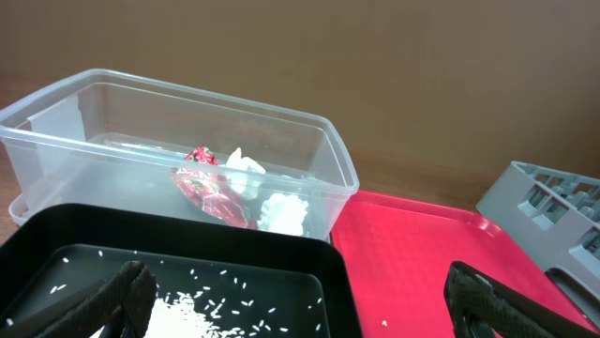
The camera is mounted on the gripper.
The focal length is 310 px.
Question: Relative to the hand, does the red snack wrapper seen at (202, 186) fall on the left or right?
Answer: Left, no doubt.

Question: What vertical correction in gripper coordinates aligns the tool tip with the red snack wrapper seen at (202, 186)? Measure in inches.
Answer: Shift 2.3 inches down.

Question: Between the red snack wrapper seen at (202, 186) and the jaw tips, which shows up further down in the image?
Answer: In the image, the jaw tips appear further down.

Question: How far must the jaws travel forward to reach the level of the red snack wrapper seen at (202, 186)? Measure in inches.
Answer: 6.4 inches in the pointing direction.

